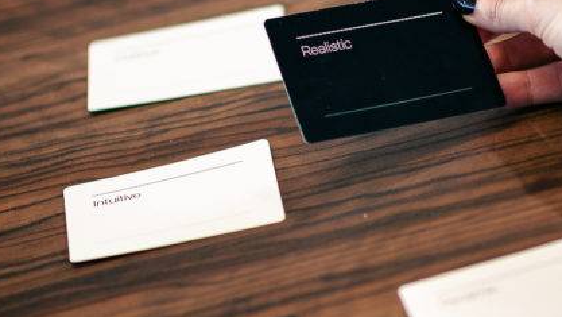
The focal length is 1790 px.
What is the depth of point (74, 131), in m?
0.730
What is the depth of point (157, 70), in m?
0.750
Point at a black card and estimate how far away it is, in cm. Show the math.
Pixel: (380, 64)
Endpoints: (279, 69), (488, 61)
Span in pixels = sqrt((488 - 279)^2 + (69 - 61)^2) = 209 px
True span: about 8.1 cm
Depth = focal length * true span / span in pixels = 1790 * 8.1 / 209 = 69.4 cm
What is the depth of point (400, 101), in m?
0.692
